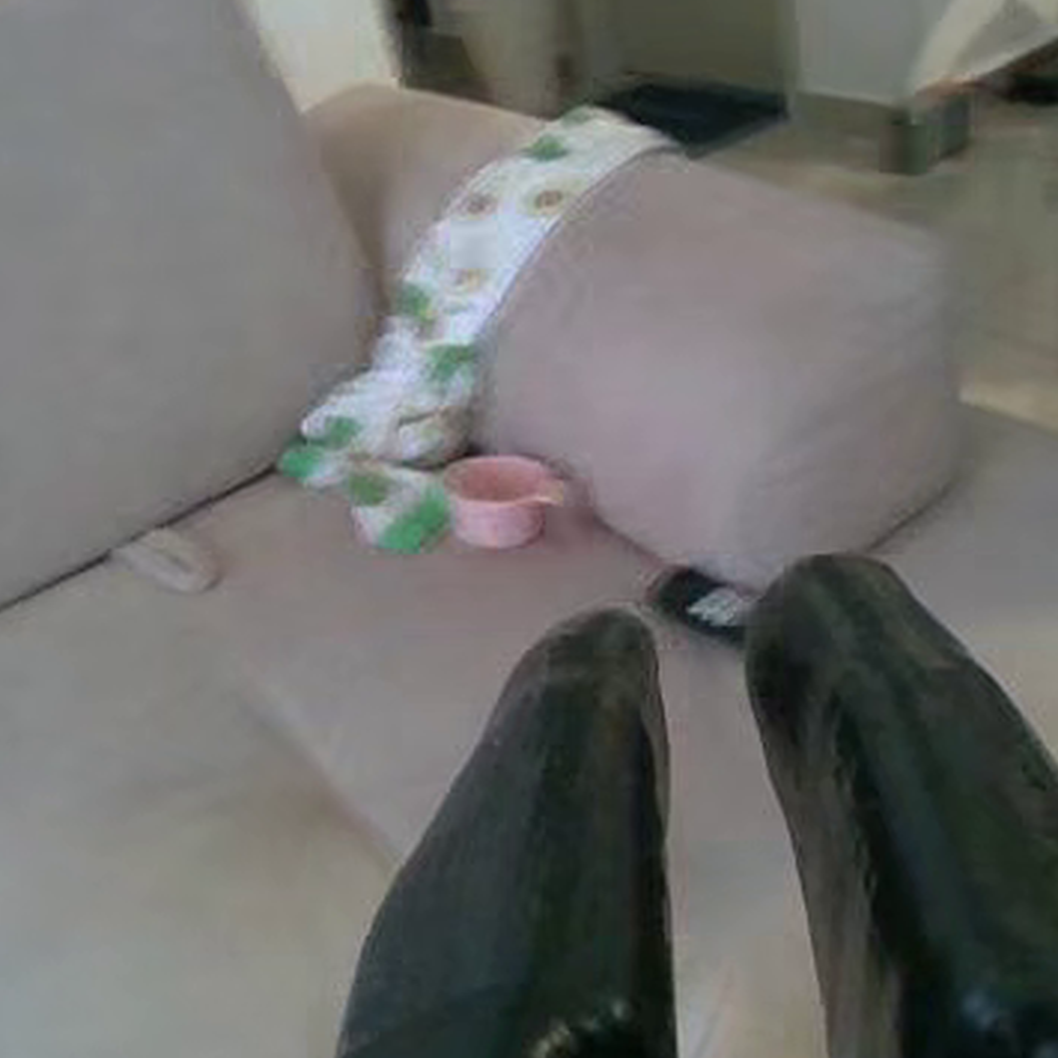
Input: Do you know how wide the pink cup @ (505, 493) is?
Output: Close to 8 cm.
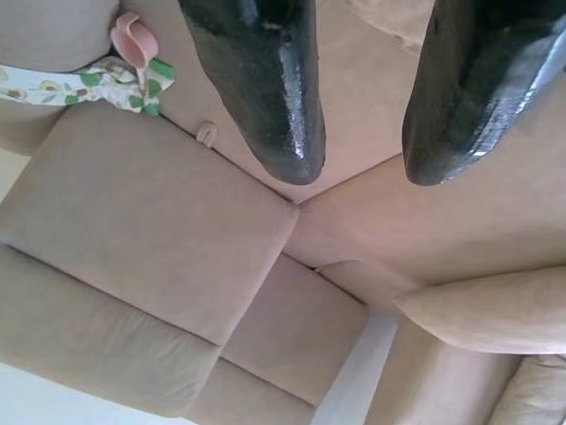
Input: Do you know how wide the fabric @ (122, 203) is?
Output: Close to 40 cm.
